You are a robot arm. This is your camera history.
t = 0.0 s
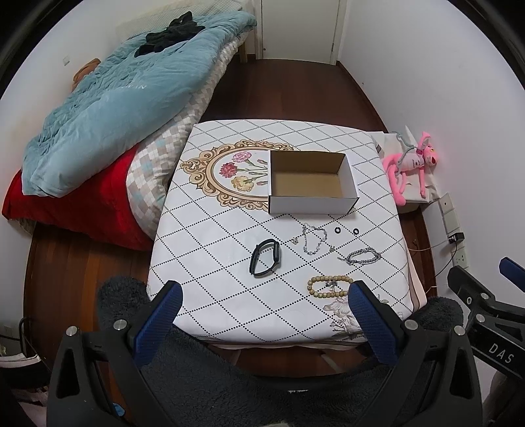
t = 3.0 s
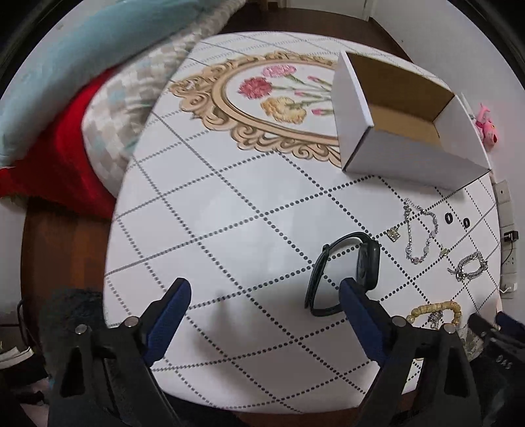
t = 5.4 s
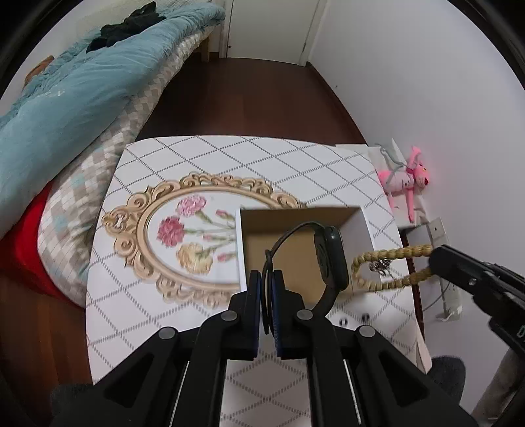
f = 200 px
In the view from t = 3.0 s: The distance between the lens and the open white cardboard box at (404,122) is 195 mm.
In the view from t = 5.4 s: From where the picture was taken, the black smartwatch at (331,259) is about 122 mm away.
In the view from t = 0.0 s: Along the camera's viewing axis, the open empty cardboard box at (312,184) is 459 mm out.
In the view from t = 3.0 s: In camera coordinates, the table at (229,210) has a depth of 182 mm.
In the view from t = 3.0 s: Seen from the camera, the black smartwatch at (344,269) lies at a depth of 165 mm.
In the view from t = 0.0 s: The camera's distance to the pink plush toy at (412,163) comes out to 738 mm.
